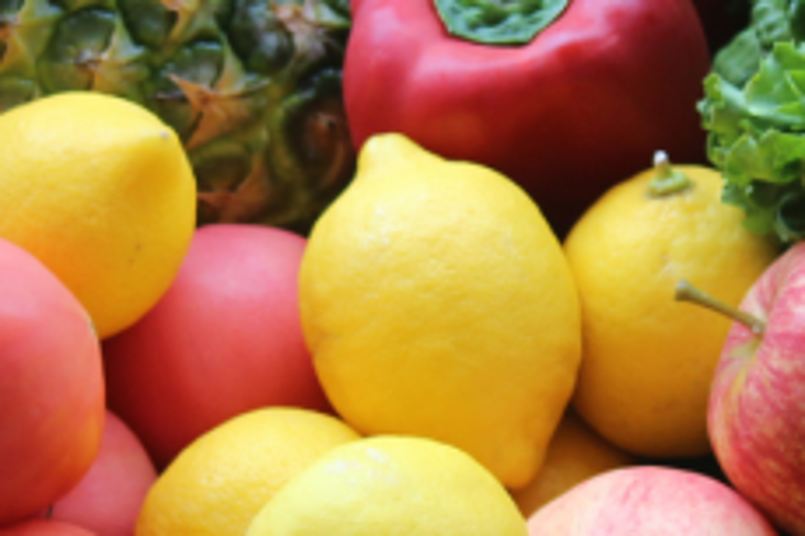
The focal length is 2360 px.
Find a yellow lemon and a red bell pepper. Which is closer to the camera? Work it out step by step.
Yellow lemon: at (442, 310), depth ≈ 53.1 cm
Red bell pepper: at (526, 47), depth ≈ 59.7 cm
Comparison: 53.1 < 59.7
Closer to the camera: yellow lemon
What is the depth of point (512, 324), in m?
0.535
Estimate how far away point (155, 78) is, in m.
0.609
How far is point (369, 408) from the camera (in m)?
0.540
